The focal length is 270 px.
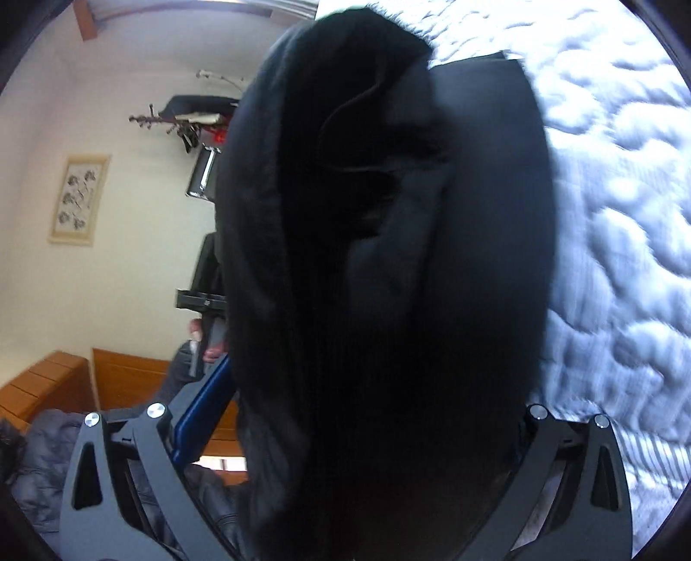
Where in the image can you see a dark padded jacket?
(39, 449)

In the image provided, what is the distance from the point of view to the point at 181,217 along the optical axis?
2.12 m

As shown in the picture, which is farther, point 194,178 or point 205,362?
point 194,178

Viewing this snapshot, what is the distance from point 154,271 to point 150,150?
47.21 inches

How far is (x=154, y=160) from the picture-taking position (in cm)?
182.0

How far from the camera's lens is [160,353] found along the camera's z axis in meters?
2.24

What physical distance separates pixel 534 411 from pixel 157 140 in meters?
2.91

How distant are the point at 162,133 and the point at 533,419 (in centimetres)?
291.6

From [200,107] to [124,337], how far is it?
2362mm

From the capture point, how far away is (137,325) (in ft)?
6.81

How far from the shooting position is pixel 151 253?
2.04 meters

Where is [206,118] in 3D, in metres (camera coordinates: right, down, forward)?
(-1.184, -1.391, 1.679)

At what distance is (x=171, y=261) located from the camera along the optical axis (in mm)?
2152

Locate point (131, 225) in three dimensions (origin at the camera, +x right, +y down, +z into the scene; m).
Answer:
(-2.079, -0.556, 1.876)

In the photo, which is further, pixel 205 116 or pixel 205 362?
pixel 205 116

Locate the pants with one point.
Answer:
(388, 258)

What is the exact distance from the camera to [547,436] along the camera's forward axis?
0.06 m

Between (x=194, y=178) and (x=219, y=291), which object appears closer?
(x=219, y=291)

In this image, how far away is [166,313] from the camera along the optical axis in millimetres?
2211
